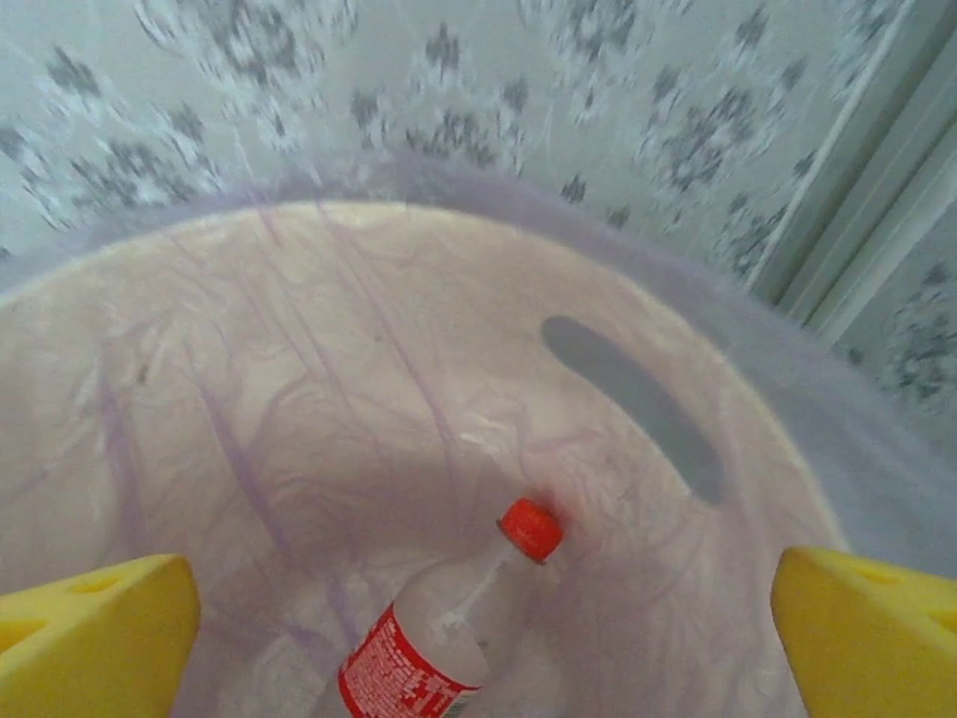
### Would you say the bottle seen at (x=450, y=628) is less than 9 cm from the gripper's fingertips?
no

